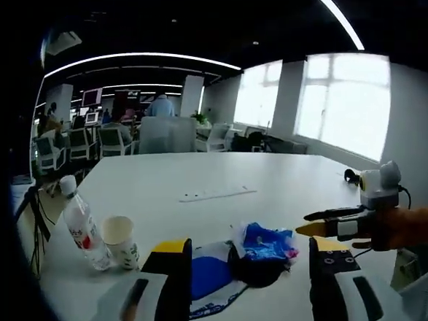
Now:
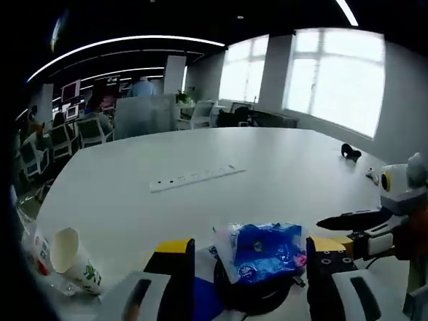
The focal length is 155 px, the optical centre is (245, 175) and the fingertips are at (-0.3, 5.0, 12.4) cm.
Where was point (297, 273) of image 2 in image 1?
[286, 262]
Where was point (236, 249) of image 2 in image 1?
[245, 236]
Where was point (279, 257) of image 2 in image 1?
[274, 249]
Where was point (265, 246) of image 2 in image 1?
[264, 240]
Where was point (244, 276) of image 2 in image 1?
[248, 255]
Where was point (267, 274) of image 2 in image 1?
[264, 257]
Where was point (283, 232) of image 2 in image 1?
[278, 233]
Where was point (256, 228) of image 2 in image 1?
[259, 227]
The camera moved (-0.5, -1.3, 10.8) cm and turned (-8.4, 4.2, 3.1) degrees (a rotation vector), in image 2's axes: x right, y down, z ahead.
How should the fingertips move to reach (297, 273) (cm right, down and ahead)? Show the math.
Match in image 1: (286, 262)
Lens distortion: too large to triangulate
Depth ~ 17.8 cm
Right of the camera ~ 7.2 cm
Down from the camera ~ 14.0 cm
Offset = (right, down, depth) - fingertips = (7.2, 14.0, 17.8) - (-0.3, 5.0, 12.4) = (7.5, 9.0, 5.4) cm
Would closing now pinch that exact spot? no
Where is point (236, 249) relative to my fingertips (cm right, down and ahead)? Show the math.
Match in image 1: (245, 236)
Lens distortion: small
With the camera's turn undone = (245, 236) rotated by (8.4, -4.2, -3.1) degrees = (236, 211)
Shift in y = 211 - 249 = -38 px
Pixels from centre = 211 - 175 = 36 px
Depth = (focal length * move down - pixels from centre * move ahead) / shift = (155 * (-1.3) - 36 * 10.8) / (-38) = (-201.5 - 388.8) / (-38) = -590.3 / (-38) = 15.5 cm
Right of the camera ~ -1.0 cm
Down from the camera ~ 8.0 cm
Offset = (right, down, depth) - fingertips = (-1.0, 8.0, 15.5) - (-0.3, 5.0, 12.4) = (-0.7, 3.0, 3.1) cm
Would closing now pinch that exact spot? no
